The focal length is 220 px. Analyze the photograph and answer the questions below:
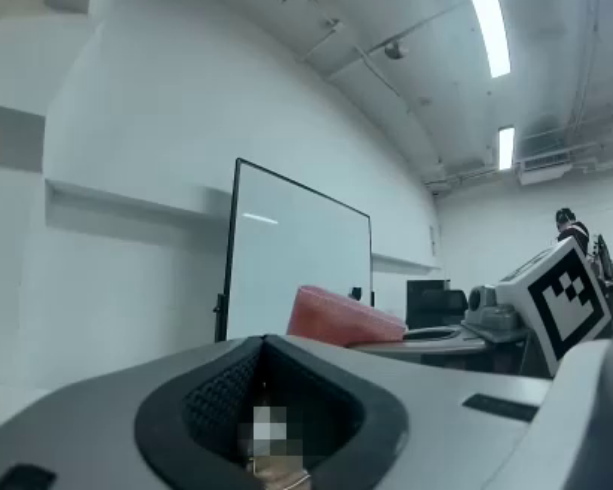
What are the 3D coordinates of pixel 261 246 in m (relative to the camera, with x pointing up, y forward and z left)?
(-0.007, 0.939, 0.188)

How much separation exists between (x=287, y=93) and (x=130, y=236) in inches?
56.44

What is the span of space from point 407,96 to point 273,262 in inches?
104.85

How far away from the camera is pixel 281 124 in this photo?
1.353 m

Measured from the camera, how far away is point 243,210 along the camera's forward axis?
2.900ft

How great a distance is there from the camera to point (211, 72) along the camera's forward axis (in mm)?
960

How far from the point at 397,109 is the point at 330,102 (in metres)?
1.041

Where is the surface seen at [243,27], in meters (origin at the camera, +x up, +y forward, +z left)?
(1.596, 1.177, 0.372)

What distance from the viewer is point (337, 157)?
186.0cm

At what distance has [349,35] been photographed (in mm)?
1453

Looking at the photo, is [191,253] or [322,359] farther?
[191,253]

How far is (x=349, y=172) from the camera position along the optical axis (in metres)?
1.997

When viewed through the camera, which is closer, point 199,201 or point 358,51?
point 199,201

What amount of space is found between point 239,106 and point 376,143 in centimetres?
201.9

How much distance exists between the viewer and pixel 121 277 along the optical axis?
723 mm

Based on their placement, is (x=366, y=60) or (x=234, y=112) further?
(x=366, y=60)

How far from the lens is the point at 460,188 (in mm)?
4711

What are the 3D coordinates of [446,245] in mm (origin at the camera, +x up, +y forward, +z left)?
(-29, 4891, -3175)

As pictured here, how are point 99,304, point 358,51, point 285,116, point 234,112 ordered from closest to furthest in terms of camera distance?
point 99,304, point 234,112, point 285,116, point 358,51

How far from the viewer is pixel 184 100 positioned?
0.836 m

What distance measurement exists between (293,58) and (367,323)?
216.9 cm

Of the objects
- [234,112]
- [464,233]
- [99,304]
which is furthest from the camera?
[464,233]

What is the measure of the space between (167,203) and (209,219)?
246 millimetres
